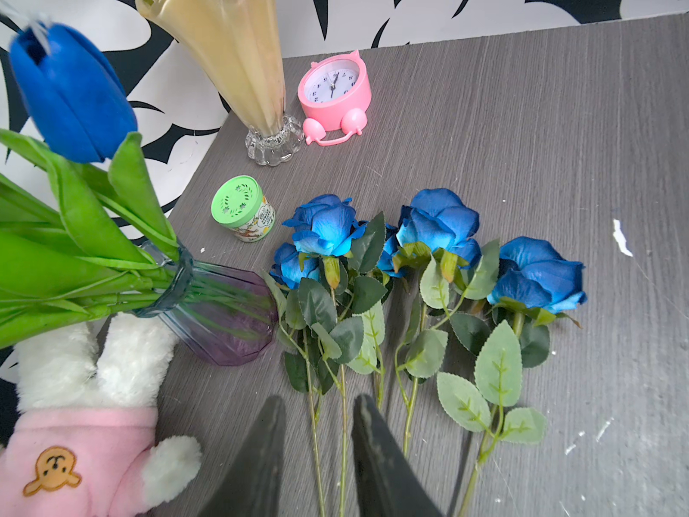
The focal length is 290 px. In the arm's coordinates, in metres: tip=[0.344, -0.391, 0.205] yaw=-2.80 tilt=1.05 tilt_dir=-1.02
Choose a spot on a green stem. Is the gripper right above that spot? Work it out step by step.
Green stem: at (410, 410)
Spot straight below the gripper: (391, 427)
Error right in the image ≈ 0.019 m
Error up in the image ≈ 0.010 m
Image right, in the arm's axes = (cos(yaw), sin(yaw)) = (cos(-2.80), sin(-2.80)) = (-0.942, -0.335)
Image up, in the arm's axes = (-sin(yaw), cos(yaw)) = (0.335, -0.942)
Move = error right × image right + error up × image up = 0.019 × (-0.942, -0.335) + 0.010 × (0.335, -0.942) = (-0.015, -0.016) m
New position = tip + move = (0.344, -0.391) + (-0.015, -0.016) = (0.329, -0.407) m
Distance to move = √((-0.015)² + (-0.016)²) = 0.022 m
Lined up (within 0.02 m)? 0.022 ≥ 0.02, so no
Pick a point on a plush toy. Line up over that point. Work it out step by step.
Plush toy: at (80, 462)
Spot straight below the gripper: (391, 427)
Error right in the image ≈ -0.254 m
Error up in the image ≈ -0.024 m
Image right, in the arm's axes = (cos(yaw), sin(yaw)) = (cos(-2.80), sin(-2.80)) = (-0.942, -0.335)
Image up, in the arm's axes = (-sin(yaw), cos(yaw)) = (0.335, -0.942)
Move = error right × image right + error up × image up = -0.254 × (-0.942, -0.335) + (-0.024) × (0.335, -0.942) = (0.231, 0.108) m
New position = tip + move = (0.344, -0.391) + (0.231, 0.108) = (0.575, -0.283) m
Distance to move = √(0.231² + 0.108²) = 0.255 m
Lined up before the move (within 0.02 m)? 0.255 ≥ 0.02, so no
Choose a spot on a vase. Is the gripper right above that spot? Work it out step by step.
Vase: at (215, 306)
Spot straight below the gripper: (391, 427)
Error right in the image ≈ -0.120 m
Error up in the image ≈ 0.081 m
Image right, in the arm's axes = (cos(yaw), sin(yaw)) = (cos(-2.80), sin(-2.80)) = (-0.942, -0.335)
Image up, in the arm's axes = (-sin(yaw), cos(yaw)) = (0.335, -0.942)
Move = error right × image right + error up × image up = -0.120 × (-0.942, -0.335) + 0.081 × (0.335, -0.942) = (0.140, -0.036) m
New position = tip + move = (0.344, -0.391) + (0.140, -0.036) = (0.484, -0.427) m
Distance to move = √(0.140² + (-0.036)²) = 0.145 m
Lined up (within 0.02 m)? 0.145 ≥ 0.02, so no
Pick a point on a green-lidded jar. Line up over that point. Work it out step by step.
Green-lidded jar: at (241, 209)
Spot straight below the gripper: (391, 427)
Error right in the image ≈ -0.143 m
Error up in the image ≈ 0.216 m
Image right, in the arm's axes = (cos(yaw), sin(yaw)) = (cos(-2.80), sin(-2.80)) = (-0.942, -0.335)
Image up, in the arm's axes = (-sin(yaw), cos(yaw)) = (0.335, -0.942)
Move = error right × image right + error up × image up = -0.143 × (-0.942, -0.335) + 0.216 × (0.335, -0.942) = (0.207, -0.156) m
New position = tip + move = (0.344, -0.391) + (0.207, -0.156) = (0.551, -0.547) m
Distance to move = √(0.207² + (-0.156)²) = 0.259 m
Lined up before the move (within 0.02 m)? 0.259 ≥ 0.02, so no
